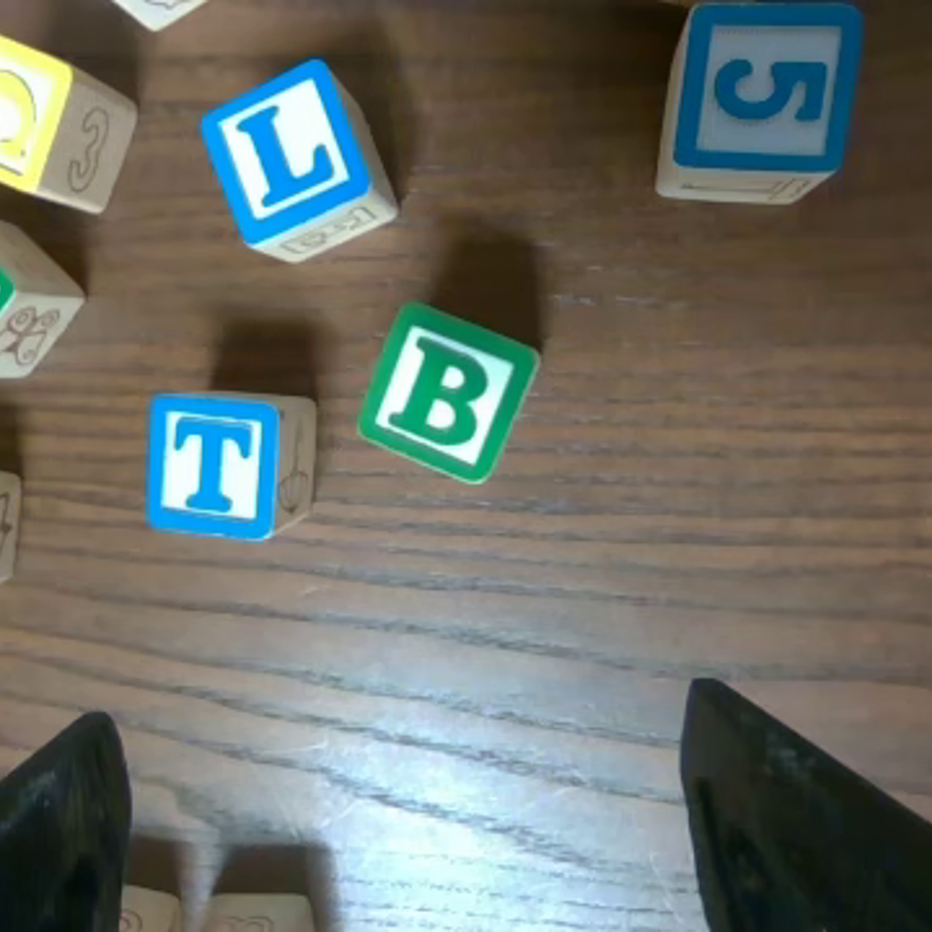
Question: Does a 5 cm opening suffice to grasp the green cube at pixel 454,371 across its width?
Answer: yes

Question: Please tell me the depth of the green cube at pixel 454,371 as seen from the camera.
Answer: about 17.2 cm

